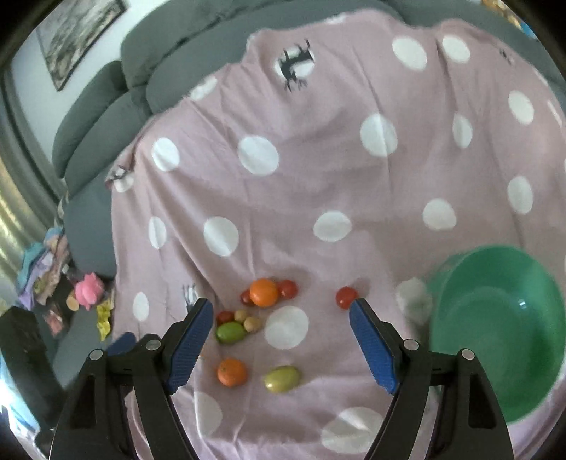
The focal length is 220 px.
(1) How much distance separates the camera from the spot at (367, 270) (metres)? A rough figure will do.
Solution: roughly 0.29 m
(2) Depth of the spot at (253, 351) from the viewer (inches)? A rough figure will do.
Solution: roughly 11 in
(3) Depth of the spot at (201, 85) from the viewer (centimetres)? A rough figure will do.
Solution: roughly 32 cm
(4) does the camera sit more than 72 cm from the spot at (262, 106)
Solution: no
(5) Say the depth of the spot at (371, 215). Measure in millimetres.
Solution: roughly 355 mm
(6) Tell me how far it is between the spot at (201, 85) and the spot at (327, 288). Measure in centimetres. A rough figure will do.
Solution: roughly 43 cm
